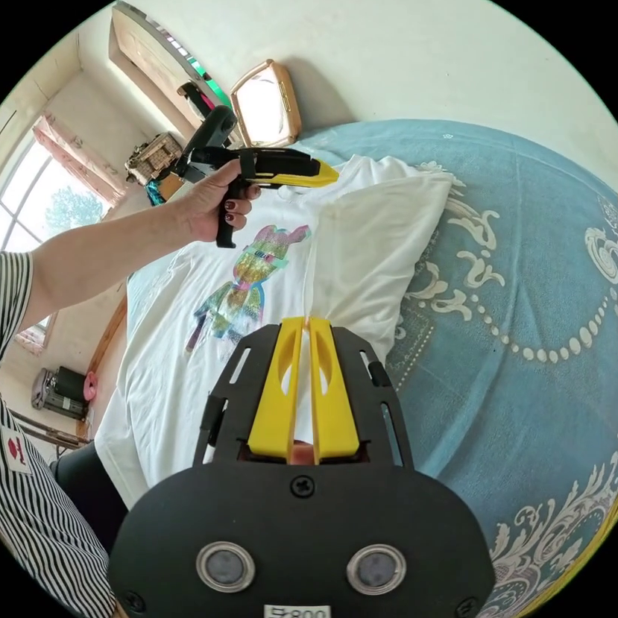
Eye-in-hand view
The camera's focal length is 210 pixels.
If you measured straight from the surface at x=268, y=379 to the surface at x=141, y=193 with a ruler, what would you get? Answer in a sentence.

My estimate is 346.6 cm.

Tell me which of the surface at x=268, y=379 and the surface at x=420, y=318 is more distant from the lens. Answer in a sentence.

The surface at x=420, y=318 is the more distant one.

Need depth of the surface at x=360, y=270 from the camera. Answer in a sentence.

It's roughly 22.1 cm from the lens.

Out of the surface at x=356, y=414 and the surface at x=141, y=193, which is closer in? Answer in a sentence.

The surface at x=356, y=414 is closest.

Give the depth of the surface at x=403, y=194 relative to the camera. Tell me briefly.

Estimated at 25.6 cm.

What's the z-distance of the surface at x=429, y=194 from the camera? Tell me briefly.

Roughly 24.6 cm from the viewpoint.

